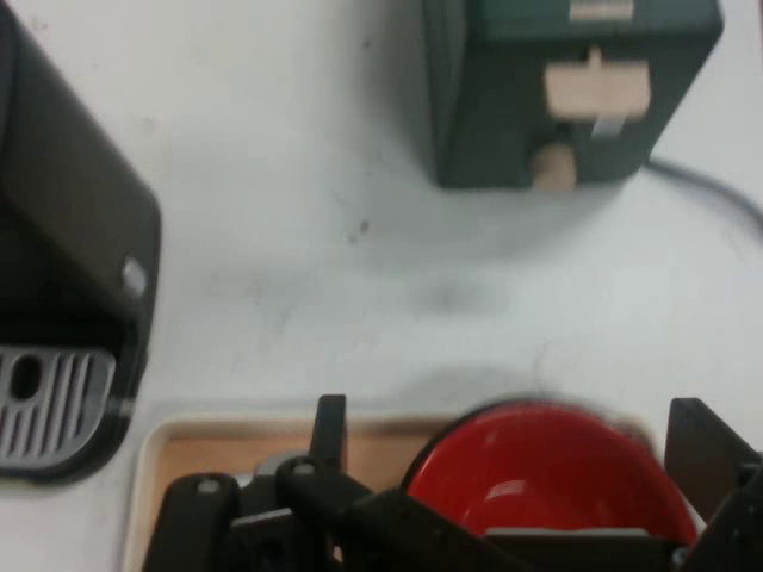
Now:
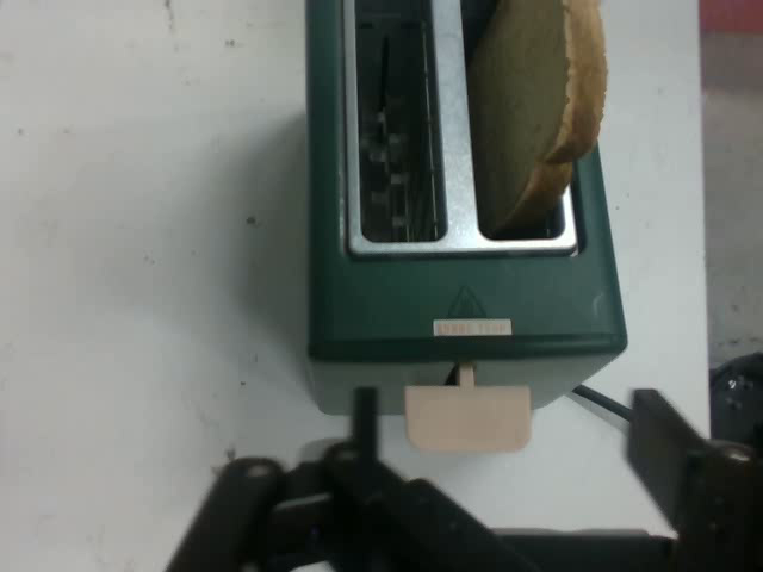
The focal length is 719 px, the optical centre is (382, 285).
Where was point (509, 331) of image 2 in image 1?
[631, 15]
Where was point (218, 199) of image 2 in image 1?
[337, 30]
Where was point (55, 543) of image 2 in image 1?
[222, 292]
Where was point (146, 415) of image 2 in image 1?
[290, 196]
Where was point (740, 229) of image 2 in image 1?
out of view
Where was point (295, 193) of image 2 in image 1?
[402, 24]
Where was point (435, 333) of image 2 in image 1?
[571, 16]
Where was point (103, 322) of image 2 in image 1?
[247, 126]
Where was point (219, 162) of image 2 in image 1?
[335, 2]
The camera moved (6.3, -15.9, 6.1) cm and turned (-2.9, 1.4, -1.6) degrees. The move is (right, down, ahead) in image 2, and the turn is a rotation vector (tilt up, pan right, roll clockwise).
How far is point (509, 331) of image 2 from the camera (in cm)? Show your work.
Match in image 1: (631, 15)
Lens distortion: small
With the camera's turn undone = (631, 15) rotated by (2.9, -1.4, 1.6) degrees = (624, -18)
Parallax in y = -18 - 331 = -349 px
Pixels from centre = -18 - 285 = -303 px
Depth = (focal length * move down - pixels from centre * move ahead) / parallax = (719 * (-15.9) - (-303) * 6.1) / (-349) = (-11432.1 - (-1848.3)) / (-349) = -9583.8 / (-349) = 27.5 cm
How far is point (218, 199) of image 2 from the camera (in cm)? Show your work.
Match in image 1: (337, 30)
Lens distortion: small
With the camera's turn undone = (337, 30) rotated by (2.9, -1.4, 1.6) degrees = (326, -14)
Parallax in y = -14 - 199 = -213 px
Pixels from centre = -14 - 285 = -299 px
Depth = (focal length * move down - pixels from centre * move ahead) / parallax = (719 * (-15.9) - (-299) * 6.1) / (-213) = (-11432.1 - (-1823.9)) / (-213) = -9608.2 / (-213) = 45.1 cm
